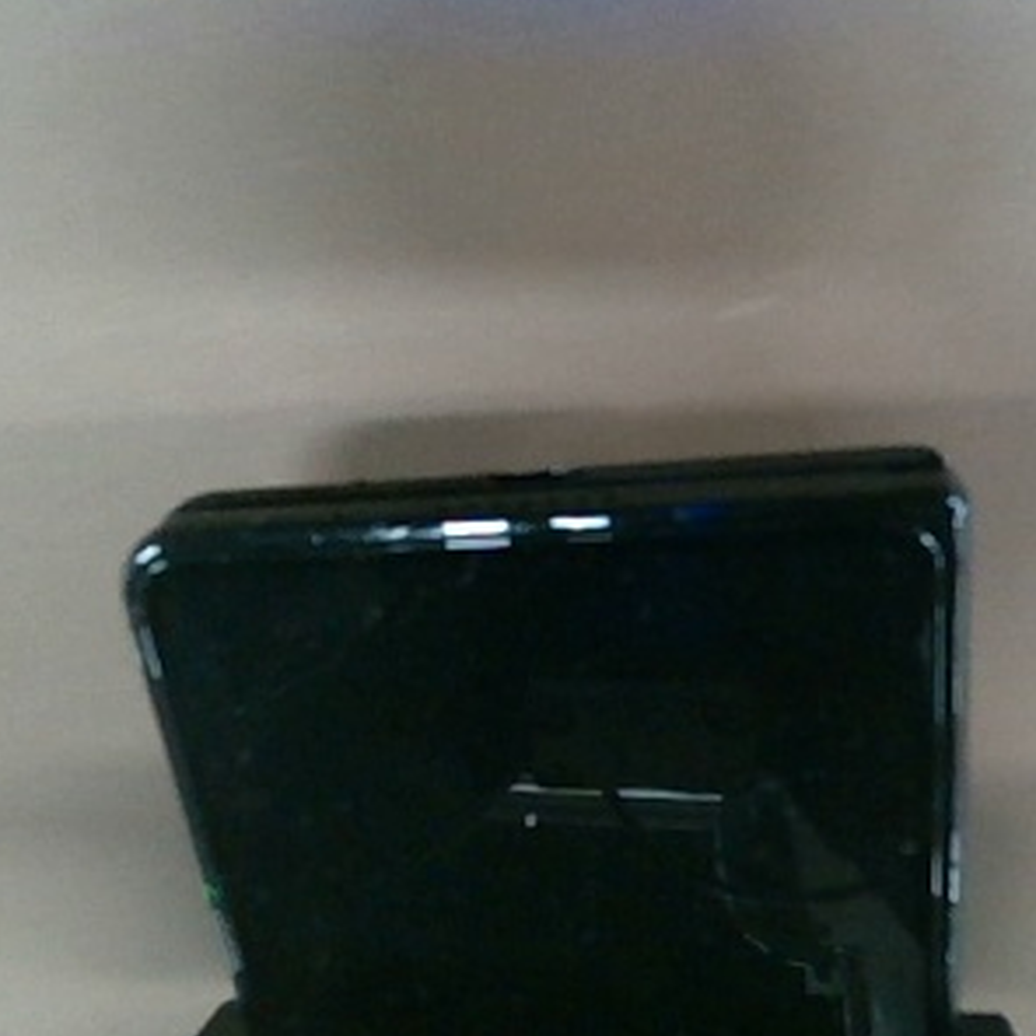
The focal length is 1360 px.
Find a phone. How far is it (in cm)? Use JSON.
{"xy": [561, 764], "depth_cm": 12.1}
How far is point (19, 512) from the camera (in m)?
0.151
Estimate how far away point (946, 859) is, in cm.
12.5
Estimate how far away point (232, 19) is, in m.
0.130
